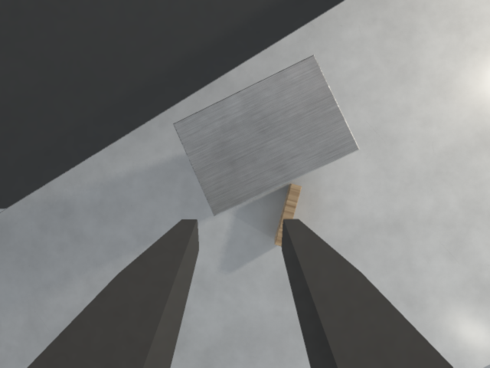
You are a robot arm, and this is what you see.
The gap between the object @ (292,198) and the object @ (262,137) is 0.005 m.
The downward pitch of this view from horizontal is 84°.
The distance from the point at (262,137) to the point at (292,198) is 0.182 m.
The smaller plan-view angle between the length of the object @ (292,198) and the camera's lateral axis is 75°.
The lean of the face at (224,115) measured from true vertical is 90°.
